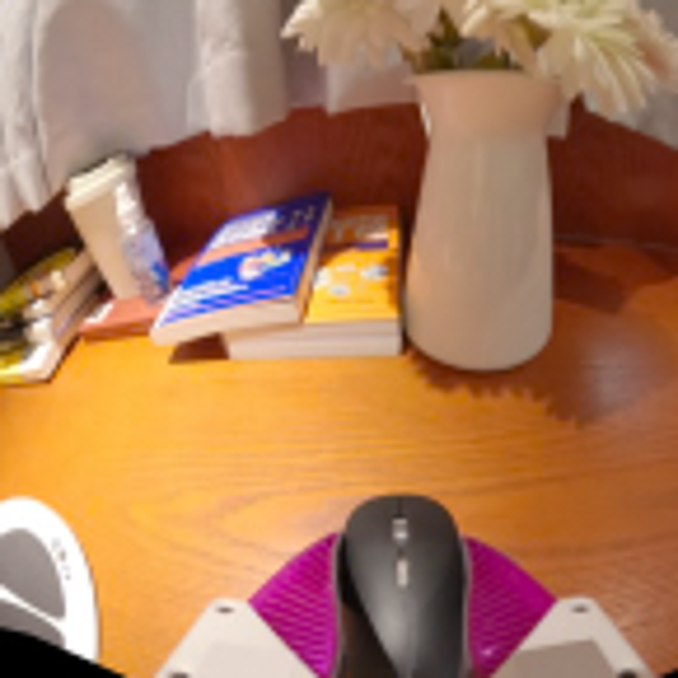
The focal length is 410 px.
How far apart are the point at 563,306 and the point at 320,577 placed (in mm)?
342

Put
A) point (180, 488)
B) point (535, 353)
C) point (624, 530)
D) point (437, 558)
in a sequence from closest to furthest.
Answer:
1. point (437, 558)
2. point (624, 530)
3. point (180, 488)
4. point (535, 353)

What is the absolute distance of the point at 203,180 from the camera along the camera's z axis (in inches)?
18.19

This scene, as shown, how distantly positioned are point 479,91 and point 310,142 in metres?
0.280

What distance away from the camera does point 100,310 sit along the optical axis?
0.441 metres

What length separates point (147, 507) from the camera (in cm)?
25.7

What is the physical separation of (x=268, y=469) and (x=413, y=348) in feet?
0.502

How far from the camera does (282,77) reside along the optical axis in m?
0.282

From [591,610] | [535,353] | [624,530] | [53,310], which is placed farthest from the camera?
[53,310]

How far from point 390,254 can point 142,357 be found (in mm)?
270

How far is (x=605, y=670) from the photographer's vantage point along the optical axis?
4.9cm

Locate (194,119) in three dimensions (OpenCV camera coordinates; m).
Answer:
(-0.167, -0.245, 0.383)

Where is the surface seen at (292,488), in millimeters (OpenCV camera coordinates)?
(-33, 97, 255)

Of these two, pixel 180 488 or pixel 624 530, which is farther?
pixel 180 488

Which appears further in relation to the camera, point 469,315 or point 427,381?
point 427,381

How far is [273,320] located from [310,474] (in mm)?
124

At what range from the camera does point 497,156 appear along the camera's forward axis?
216 millimetres

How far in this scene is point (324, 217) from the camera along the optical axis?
0.421 m

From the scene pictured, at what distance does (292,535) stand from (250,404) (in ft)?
0.388

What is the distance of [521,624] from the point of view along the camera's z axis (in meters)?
0.077

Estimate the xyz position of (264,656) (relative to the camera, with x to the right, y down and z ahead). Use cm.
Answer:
(-2.0, 7.1, 7.1)

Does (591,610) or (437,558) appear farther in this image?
(437,558)

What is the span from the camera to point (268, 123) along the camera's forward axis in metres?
0.282
